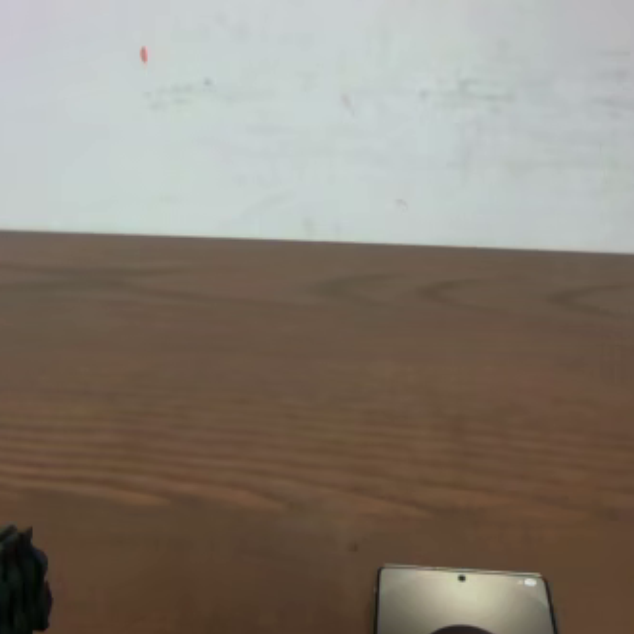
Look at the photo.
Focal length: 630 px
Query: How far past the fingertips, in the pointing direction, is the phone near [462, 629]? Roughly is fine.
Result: Approximately 111 millimeters
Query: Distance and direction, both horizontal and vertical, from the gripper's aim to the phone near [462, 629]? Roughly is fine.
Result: 44 millimeters right; 150 millimeters down
